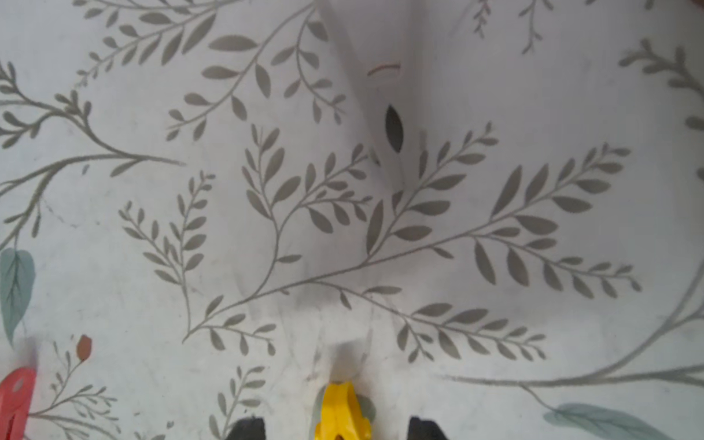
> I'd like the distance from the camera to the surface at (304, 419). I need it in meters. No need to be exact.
Approx. 0.12 meters
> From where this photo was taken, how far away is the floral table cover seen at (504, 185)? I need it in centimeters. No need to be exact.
Approx. 11 centimeters
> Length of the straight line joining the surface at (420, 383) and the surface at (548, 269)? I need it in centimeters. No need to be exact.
Approx. 5 centimeters
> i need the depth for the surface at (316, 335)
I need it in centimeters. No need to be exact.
Approx. 12 centimeters
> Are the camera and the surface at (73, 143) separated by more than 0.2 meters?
No
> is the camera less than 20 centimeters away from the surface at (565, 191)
Yes
